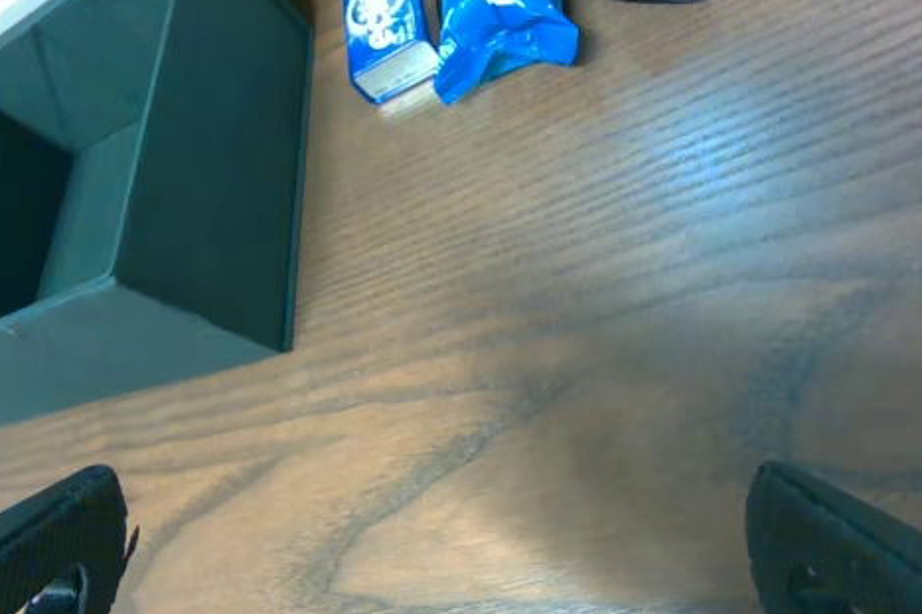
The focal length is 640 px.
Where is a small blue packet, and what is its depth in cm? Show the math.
Pixel: (508, 30)
Edge pixels: (443, 16), (565, 16)
Span in pixels = 565 − 443 = 122 px
Actual span ≈ 4.3 cm
Depth = focal length × actual span / span in pixels = 640 × 4.3 / 122 = 22.6 cm
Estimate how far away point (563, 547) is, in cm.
17.4
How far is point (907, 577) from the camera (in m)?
0.063
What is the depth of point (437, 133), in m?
0.259
